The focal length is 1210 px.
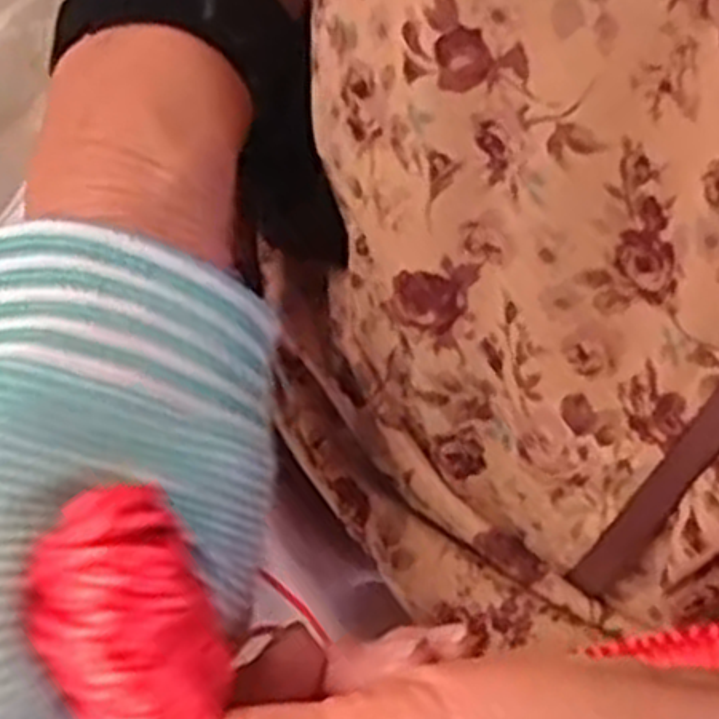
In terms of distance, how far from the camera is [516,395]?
28.9cm

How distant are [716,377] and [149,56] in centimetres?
15.6

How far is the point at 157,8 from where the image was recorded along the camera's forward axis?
12.02 inches

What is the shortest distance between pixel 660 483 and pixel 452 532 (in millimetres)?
65

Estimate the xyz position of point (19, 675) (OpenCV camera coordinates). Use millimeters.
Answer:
(-67, 62, 236)

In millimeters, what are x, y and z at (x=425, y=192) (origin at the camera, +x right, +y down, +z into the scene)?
(15, -37, 269)

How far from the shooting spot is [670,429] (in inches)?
10.75

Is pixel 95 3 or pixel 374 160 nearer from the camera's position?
pixel 374 160

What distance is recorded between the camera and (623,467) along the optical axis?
0.288m

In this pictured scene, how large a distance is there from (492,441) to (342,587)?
0.368 feet

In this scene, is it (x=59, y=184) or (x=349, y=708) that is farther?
(x=59, y=184)

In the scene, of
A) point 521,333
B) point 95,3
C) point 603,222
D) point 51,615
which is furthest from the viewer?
point 95,3

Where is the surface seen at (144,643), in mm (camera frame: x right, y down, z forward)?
(-40, 53, 222)

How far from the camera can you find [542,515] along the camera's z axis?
0.306 meters

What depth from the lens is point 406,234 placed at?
0.280 meters

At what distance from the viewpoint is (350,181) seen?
0.960 ft

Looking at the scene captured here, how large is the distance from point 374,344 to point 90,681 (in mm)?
130

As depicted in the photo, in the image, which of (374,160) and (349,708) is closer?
(349,708)

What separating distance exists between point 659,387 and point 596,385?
0.016 meters

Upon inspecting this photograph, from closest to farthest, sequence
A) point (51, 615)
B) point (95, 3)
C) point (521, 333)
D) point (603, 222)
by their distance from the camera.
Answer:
1. point (51, 615)
2. point (603, 222)
3. point (521, 333)
4. point (95, 3)

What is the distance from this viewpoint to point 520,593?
1.059ft

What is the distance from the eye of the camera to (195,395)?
0.861 feet
